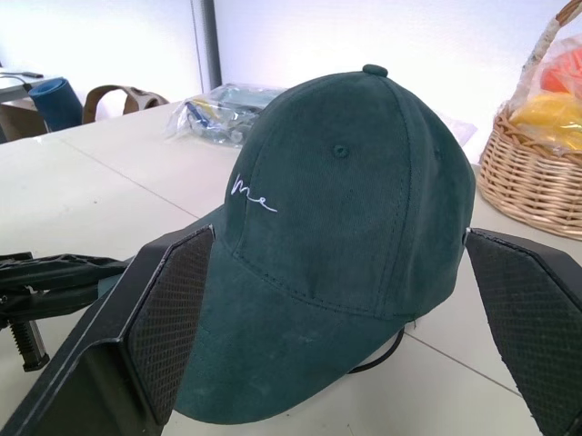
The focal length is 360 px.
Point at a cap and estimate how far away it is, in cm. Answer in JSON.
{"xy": [342, 220], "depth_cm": 17.1}
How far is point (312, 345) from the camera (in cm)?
18.2
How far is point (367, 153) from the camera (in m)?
0.172
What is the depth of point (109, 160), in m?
0.621
